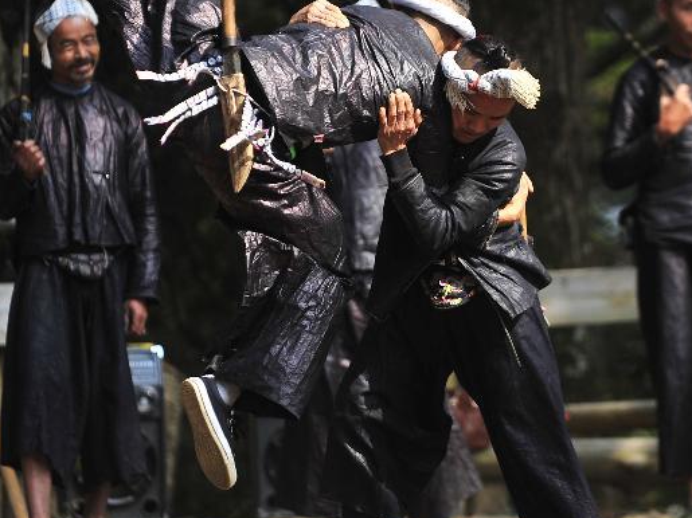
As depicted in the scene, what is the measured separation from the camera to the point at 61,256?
603 inches

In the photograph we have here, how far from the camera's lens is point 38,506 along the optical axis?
15.1m

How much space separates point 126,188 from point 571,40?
7693mm

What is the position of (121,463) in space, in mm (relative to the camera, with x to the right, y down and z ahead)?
(-906, 827, 15484)

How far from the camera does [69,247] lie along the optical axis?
15.3 metres

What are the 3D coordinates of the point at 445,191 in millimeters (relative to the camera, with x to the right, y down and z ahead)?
(296, -202, 11434)

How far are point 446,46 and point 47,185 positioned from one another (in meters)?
3.32

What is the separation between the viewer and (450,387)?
18.1 m

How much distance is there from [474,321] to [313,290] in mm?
496

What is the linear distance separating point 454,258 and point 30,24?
16.2ft

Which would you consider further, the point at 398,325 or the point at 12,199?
the point at 12,199

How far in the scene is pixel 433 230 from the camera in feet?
35.8

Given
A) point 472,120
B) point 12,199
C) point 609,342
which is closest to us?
point 472,120

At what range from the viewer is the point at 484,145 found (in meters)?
11.4

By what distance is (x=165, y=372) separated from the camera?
19241mm

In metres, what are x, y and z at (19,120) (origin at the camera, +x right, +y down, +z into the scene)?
(-1.28, -0.54, 15.00)

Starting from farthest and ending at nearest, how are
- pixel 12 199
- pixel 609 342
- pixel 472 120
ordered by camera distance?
pixel 609 342 → pixel 12 199 → pixel 472 120

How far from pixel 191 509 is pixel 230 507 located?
0.30 meters

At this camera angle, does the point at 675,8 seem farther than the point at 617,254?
No

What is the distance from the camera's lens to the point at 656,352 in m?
17.3

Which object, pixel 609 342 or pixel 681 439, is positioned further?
pixel 609 342

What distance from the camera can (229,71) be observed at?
10917mm

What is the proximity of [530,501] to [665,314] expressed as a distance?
554 centimetres
